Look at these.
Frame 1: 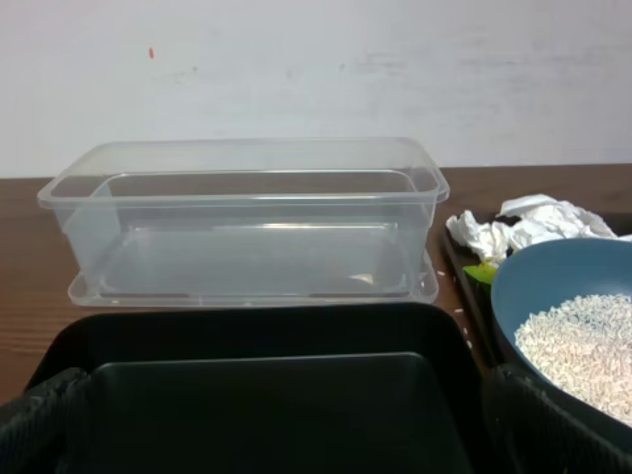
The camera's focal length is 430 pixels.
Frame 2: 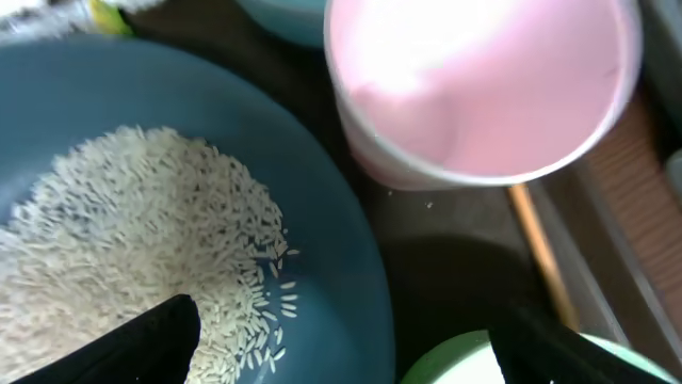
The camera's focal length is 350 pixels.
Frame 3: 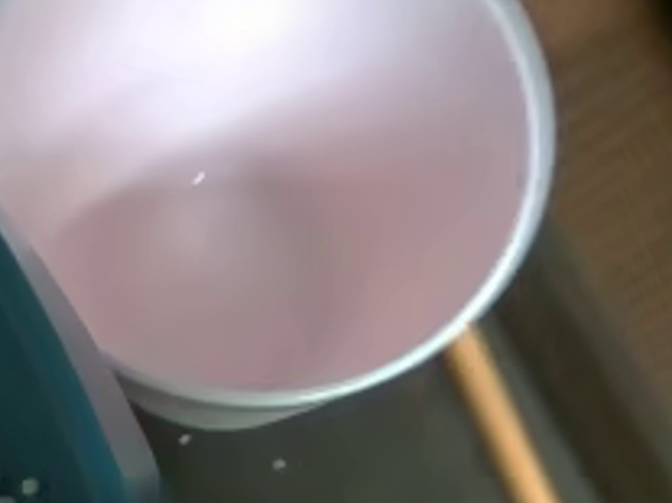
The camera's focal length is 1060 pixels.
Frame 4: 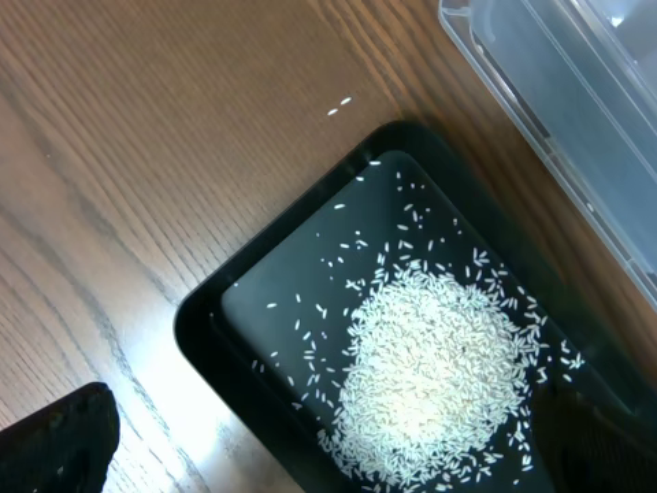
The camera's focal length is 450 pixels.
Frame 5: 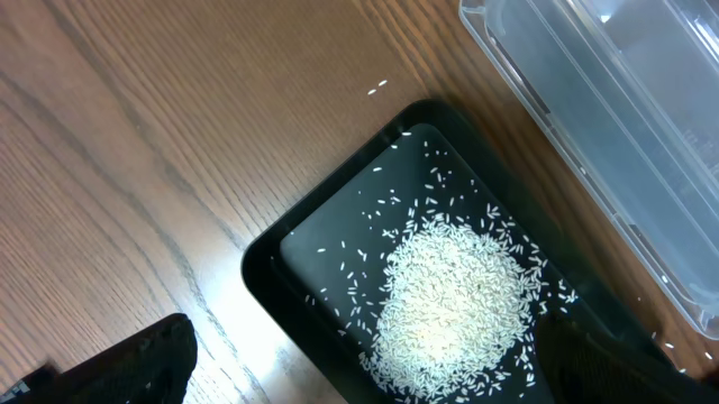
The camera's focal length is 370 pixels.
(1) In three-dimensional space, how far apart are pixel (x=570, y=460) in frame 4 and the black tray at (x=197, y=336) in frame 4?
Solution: 9.4 inches.
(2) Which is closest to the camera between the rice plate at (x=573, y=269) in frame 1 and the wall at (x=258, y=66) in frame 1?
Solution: The rice plate.
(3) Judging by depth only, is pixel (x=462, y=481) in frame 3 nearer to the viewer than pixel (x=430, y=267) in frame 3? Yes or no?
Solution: No.
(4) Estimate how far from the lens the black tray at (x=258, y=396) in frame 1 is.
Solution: 11.2 inches.
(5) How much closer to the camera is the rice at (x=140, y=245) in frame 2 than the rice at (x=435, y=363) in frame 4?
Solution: 5.5 inches.
